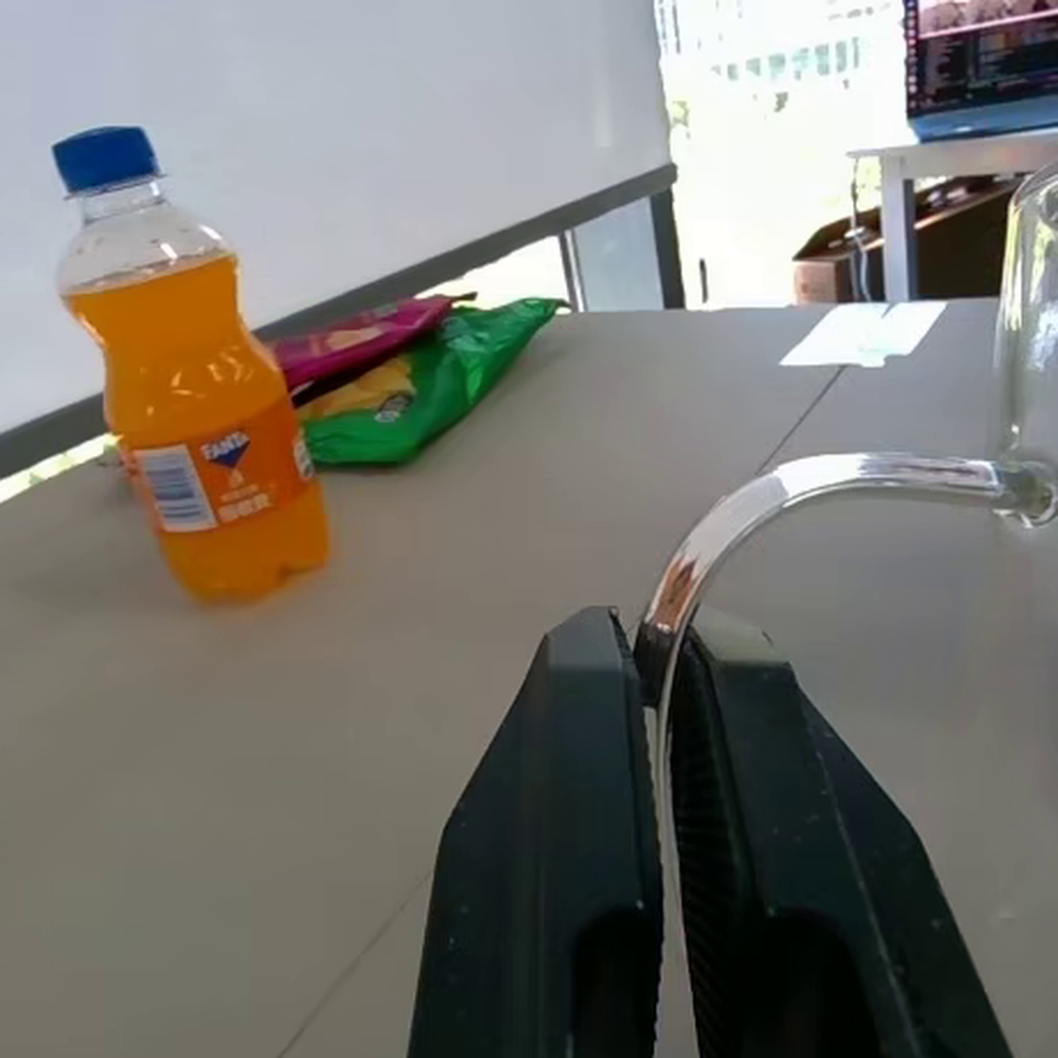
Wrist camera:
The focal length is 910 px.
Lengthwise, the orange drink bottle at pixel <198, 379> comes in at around 0.163 metres.
